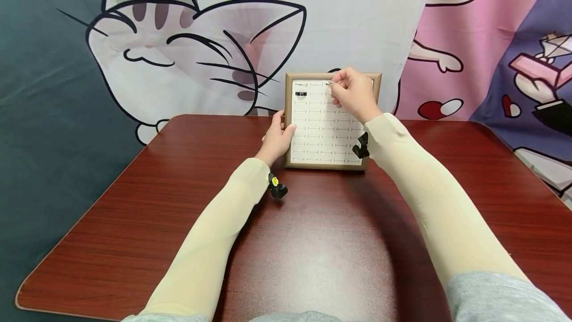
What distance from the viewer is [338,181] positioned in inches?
19.53

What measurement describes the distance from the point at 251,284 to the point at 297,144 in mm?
317

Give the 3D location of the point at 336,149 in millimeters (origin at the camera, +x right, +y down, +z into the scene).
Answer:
(113, -32, 483)

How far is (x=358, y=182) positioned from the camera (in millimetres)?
490

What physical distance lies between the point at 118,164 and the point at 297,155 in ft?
1.531

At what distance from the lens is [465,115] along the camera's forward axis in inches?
25.11

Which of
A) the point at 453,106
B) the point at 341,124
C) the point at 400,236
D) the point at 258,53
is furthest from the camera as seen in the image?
the point at 453,106

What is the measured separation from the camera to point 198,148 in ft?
1.995

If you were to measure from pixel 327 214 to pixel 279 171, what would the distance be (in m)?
0.171

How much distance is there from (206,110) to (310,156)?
428 mm

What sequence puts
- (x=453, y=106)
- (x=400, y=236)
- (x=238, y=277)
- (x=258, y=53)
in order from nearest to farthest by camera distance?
(x=238, y=277), (x=400, y=236), (x=258, y=53), (x=453, y=106)

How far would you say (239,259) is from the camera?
1.218ft

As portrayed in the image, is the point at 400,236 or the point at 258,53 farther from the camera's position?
the point at 258,53

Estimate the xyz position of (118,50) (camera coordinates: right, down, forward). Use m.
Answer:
(-0.429, -0.312, 0.529)

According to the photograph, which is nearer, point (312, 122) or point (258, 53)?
point (312, 122)

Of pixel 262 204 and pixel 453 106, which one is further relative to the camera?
pixel 453 106

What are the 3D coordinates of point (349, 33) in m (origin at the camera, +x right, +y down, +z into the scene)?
(0.146, -0.336, 0.491)

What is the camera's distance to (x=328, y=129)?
0.472 metres

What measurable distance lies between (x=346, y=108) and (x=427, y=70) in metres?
0.343

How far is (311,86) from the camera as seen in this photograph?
44.5 centimetres

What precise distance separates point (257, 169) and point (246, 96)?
1.180 feet

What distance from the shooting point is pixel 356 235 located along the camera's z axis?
0.394 meters

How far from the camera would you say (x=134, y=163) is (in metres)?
0.557
